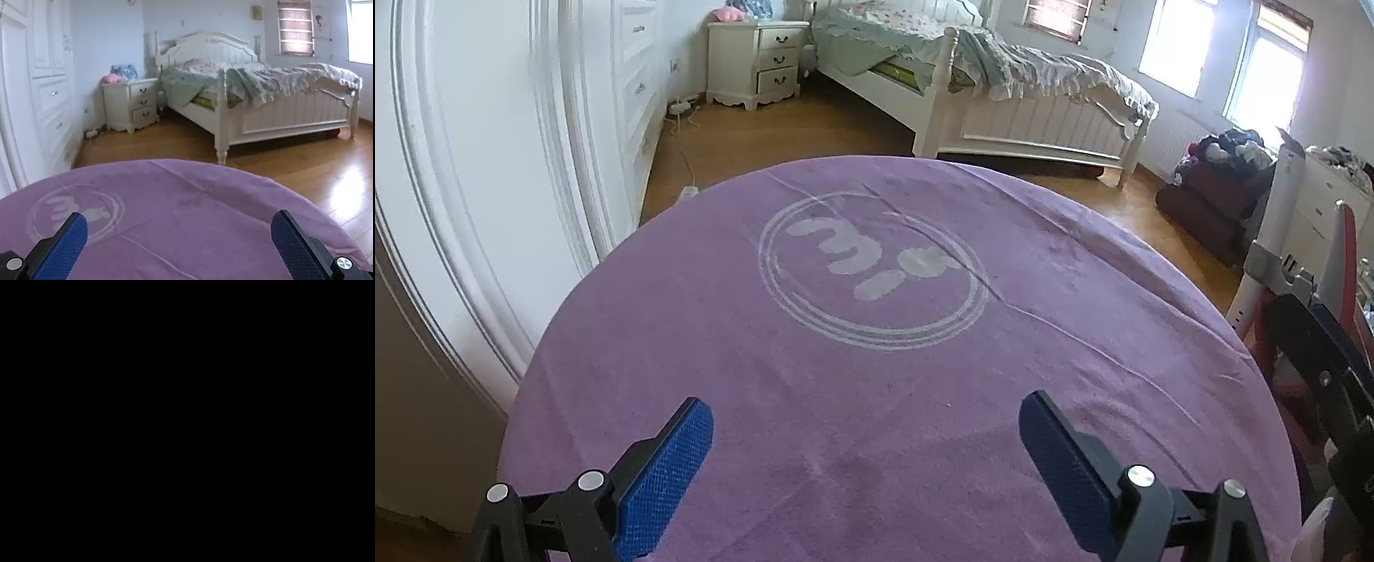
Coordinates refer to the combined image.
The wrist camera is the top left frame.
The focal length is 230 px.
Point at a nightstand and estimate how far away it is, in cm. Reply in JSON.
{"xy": [135, 106], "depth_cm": 261.4}
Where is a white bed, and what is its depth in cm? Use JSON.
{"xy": [268, 99], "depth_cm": 157.1}
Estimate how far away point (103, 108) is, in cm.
268.8
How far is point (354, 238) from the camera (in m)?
0.829
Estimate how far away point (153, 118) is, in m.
2.889
